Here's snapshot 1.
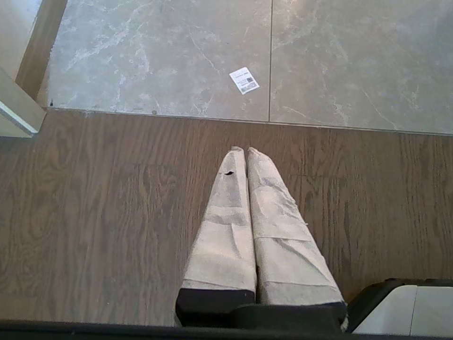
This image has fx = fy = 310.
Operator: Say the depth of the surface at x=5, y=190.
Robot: 27.2 inches
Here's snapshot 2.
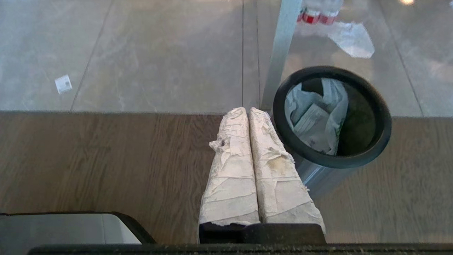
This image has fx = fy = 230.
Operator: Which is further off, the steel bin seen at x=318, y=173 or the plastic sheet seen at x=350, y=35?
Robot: the plastic sheet
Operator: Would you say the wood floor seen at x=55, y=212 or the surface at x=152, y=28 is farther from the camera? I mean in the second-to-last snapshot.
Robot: the surface at x=152, y=28
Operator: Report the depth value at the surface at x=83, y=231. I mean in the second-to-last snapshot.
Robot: 26.1 inches
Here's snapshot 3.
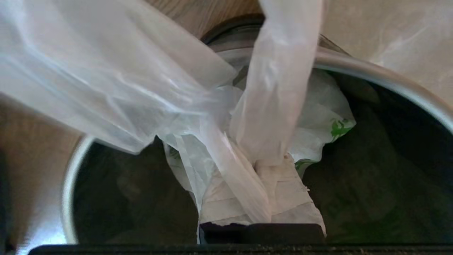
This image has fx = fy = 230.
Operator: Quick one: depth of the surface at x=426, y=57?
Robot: 13.9 inches
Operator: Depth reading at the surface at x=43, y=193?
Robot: 20.8 inches
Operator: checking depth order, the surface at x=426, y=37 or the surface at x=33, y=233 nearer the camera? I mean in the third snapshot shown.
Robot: the surface at x=426, y=37
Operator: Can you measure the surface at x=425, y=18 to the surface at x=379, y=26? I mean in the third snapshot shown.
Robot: 2.5 inches
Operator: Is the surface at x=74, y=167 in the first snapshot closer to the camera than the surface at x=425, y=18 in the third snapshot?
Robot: nope
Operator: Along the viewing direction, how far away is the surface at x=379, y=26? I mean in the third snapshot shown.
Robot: 13.2 inches
